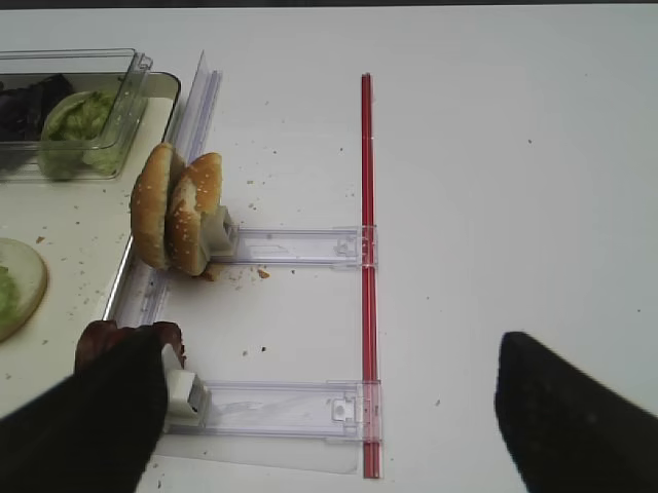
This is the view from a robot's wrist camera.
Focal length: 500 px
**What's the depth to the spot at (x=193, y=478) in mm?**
311 mm

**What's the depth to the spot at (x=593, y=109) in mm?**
506 mm

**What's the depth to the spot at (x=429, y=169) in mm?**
461 mm

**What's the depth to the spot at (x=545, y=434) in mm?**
96 mm

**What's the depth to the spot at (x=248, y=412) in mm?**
333 mm

